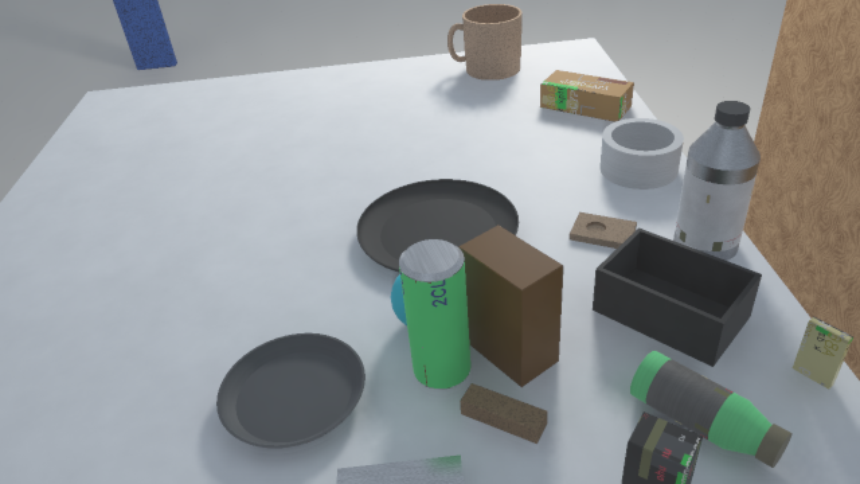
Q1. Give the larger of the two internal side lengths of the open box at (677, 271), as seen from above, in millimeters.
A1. 114 millimeters

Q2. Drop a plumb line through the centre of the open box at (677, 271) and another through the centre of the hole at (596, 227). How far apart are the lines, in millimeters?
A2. 145 millimeters

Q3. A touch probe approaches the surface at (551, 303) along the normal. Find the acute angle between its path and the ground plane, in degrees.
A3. 0 deg

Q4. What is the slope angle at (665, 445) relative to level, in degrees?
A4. 0 deg

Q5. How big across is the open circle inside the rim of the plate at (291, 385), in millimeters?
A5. 127 millimeters

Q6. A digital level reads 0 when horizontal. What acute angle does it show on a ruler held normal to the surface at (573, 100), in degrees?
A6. 0 deg

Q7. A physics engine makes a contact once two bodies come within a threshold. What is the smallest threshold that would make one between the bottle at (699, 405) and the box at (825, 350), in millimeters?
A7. 84 millimeters

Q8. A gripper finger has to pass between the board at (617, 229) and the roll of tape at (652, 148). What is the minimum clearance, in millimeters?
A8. 80 millimeters

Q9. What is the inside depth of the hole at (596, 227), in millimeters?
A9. 5 millimeters

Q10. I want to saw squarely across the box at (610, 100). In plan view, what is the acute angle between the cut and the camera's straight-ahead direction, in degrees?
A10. 33 deg

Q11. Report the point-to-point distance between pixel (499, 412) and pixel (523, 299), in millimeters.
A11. 98 millimeters

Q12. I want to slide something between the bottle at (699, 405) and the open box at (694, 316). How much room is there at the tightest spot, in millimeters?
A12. 41 millimeters

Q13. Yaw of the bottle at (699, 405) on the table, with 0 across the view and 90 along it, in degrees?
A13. 45 deg

